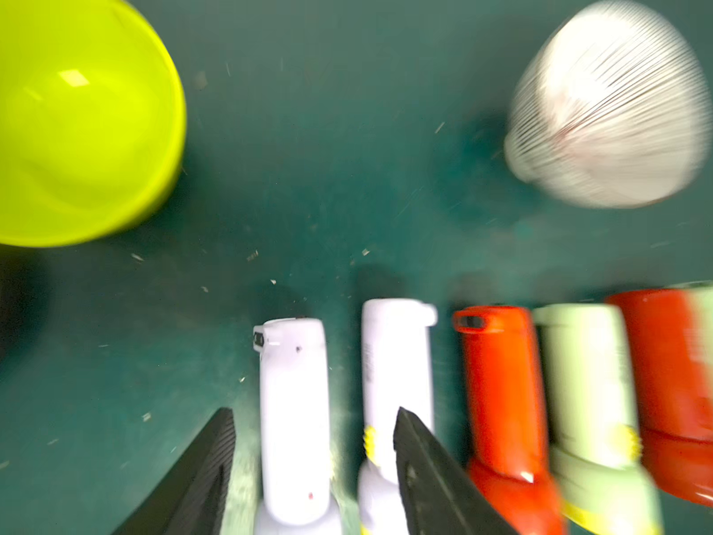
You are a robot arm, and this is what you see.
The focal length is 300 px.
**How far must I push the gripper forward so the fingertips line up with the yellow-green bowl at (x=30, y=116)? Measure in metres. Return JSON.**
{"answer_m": 0.110}

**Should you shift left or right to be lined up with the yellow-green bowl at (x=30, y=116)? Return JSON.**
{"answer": "left"}

